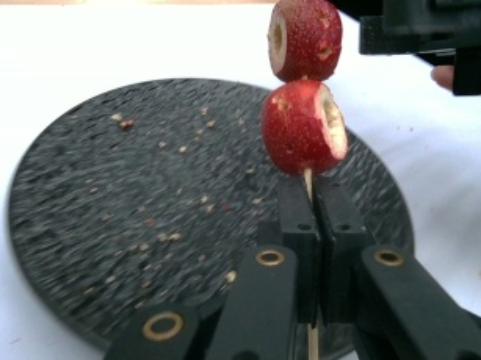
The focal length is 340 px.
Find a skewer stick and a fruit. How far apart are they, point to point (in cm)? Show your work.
Skewer stick: at (312, 329), depth ≈ 8.6 cm
Fruit: at (306, 22), depth ≈ 10.0 cm
Gap across the image ≈ 8.5 cm
Depth gap = 10.0 − 8.6 = 1.4 cm
Distance = √(gap across the image² + depth gap²) = √(8.5² + 1.4²) = 8.6 cm
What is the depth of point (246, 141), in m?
0.233
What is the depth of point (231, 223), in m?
0.182
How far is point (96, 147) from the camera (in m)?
0.188
